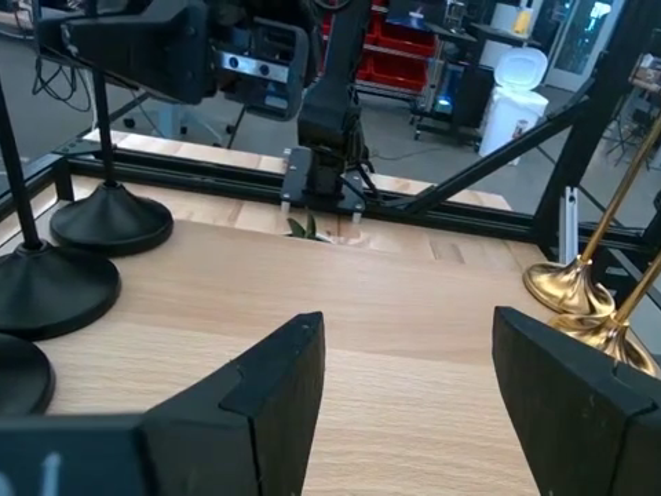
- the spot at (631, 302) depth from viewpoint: 24.1 centimetres
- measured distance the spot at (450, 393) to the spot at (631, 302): 12.1 centimetres
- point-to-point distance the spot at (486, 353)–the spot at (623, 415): 20.8 centimetres
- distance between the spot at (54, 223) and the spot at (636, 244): 84.7 centimetres
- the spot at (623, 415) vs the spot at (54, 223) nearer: the spot at (623, 415)
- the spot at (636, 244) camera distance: 74.3 centimetres
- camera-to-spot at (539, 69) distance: 339.7 centimetres
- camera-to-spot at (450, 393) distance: 22.4 centimetres
